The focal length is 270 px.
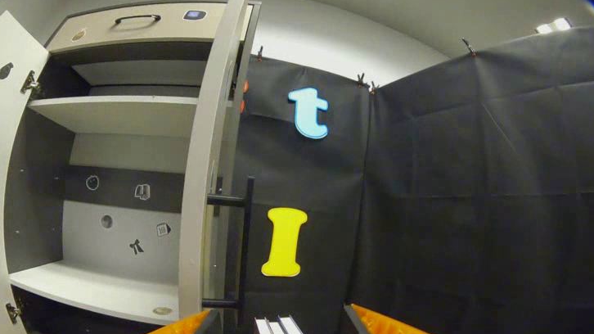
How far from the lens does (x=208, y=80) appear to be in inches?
7.00

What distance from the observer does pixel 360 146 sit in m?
1.264

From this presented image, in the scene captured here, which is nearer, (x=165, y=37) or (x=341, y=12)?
(x=165, y=37)

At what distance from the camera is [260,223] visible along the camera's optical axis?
103.5 cm

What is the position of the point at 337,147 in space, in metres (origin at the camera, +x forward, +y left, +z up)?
(1.223, -0.191, 0.104)

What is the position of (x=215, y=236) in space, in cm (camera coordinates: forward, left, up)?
(37.7, 12.5, -12.1)

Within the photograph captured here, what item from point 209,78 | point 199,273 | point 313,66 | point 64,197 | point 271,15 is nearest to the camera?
point 199,273

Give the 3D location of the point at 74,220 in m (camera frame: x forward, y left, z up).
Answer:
(0.565, 0.664, -0.163)

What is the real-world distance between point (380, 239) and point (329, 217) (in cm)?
25.4

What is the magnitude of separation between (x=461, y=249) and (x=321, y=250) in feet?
1.969

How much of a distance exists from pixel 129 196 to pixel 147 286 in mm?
296

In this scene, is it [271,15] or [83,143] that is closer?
[83,143]

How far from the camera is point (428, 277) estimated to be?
768 millimetres

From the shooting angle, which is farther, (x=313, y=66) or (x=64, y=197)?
(x=313, y=66)

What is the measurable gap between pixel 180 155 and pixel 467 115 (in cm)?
98.4

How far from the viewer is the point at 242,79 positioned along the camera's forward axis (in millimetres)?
457

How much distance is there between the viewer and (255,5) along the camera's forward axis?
1.710ft

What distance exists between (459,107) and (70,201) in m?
1.375

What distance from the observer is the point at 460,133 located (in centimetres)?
82.4

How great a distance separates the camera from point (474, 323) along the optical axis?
52.9 cm

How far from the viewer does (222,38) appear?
0.190 metres

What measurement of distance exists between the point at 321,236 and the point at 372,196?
0.309m

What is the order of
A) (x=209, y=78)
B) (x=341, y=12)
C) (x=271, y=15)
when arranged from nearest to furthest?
(x=209, y=78) < (x=271, y=15) < (x=341, y=12)
